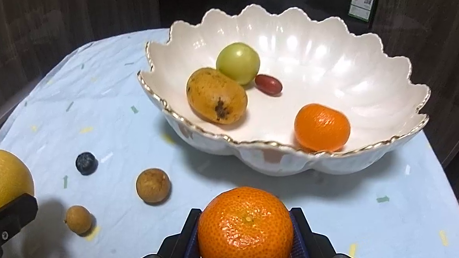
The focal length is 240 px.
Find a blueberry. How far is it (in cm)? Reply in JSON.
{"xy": [84, 162], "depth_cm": 18.4}
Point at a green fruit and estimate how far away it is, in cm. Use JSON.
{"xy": [238, 61], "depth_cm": 23.9}
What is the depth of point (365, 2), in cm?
36.7
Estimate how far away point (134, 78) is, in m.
0.29
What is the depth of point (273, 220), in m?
0.10
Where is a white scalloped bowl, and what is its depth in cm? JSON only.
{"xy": [321, 63], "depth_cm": 30.0}
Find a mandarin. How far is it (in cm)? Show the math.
Pixel: (245, 227)
Opposite edges: (198, 245), (292, 226)
Size in the image = √((292 - 198)² + (245 - 226)²) = 96 px
Physical size ≈ 4.0 cm
Distance = focal length · physical size / size in the image = 240 · 4.0 / 96 = 10.0 cm
